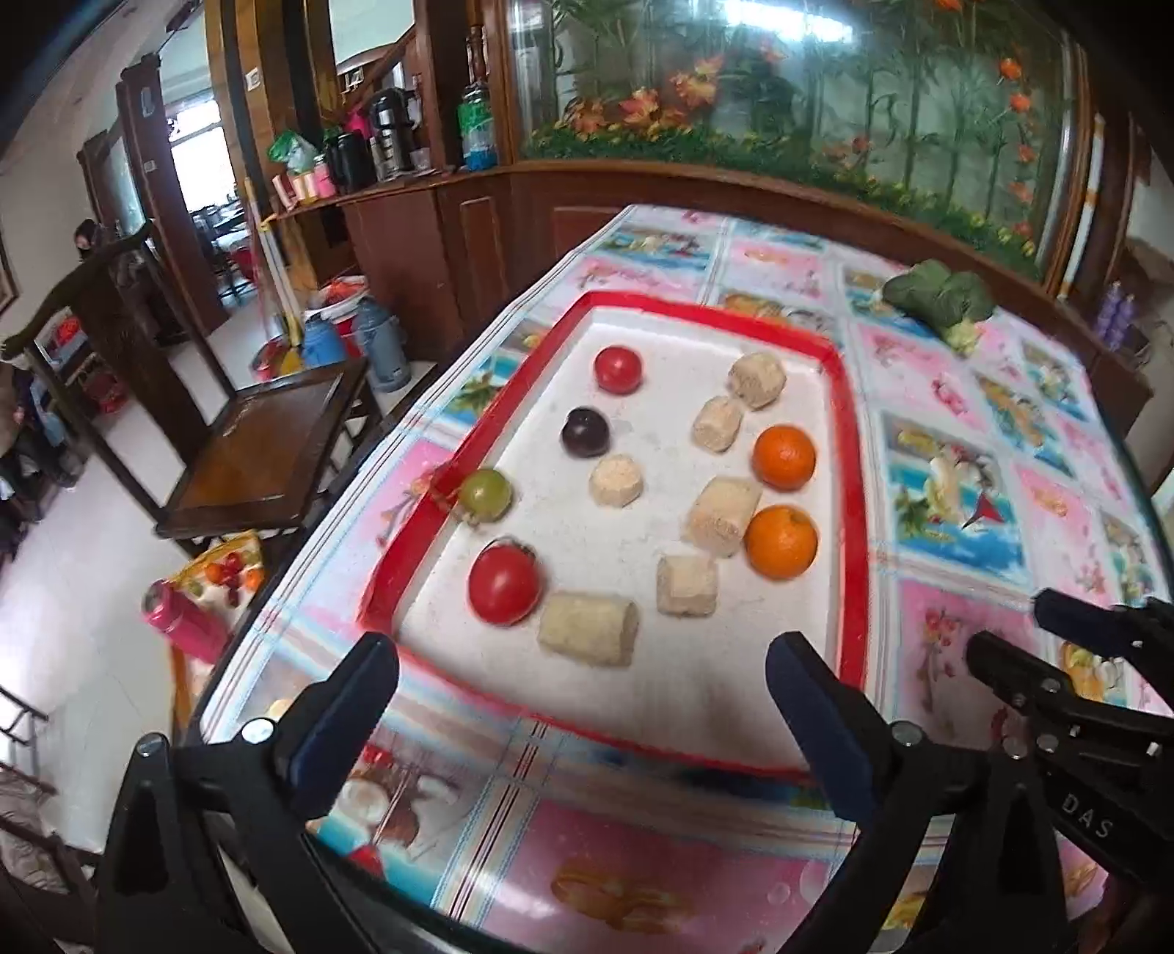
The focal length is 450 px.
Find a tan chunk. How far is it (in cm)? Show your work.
Position in the image: (719, 514)
Opposite edges: (695, 501), (748, 524)
Size in the image = sqrt((748 - 695)^2 + (524 - 501)^2) = 58 px
Physical size ≈ 2.6 cm
Depth = focal length * physical size / size in the image = 450 * 2.6 / 58 = 20.2 cm
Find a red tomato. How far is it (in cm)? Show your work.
Position in the image: (503, 577)
Opposite edges: (485, 621), (524, 547)
Size in the image = sqrt((524 - 485)^2 + (621 - 547)^2) = 84 px
Physical size ≈ 3.4 cm
Depth = focal length * physical size / size in the image = 450 * 3.4 / 84 = 18.2 cm
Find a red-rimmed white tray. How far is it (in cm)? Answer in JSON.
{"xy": [690, 697], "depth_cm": 16.5}
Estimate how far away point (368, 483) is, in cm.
23.4
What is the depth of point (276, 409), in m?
0.74
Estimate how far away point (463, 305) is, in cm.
138.8
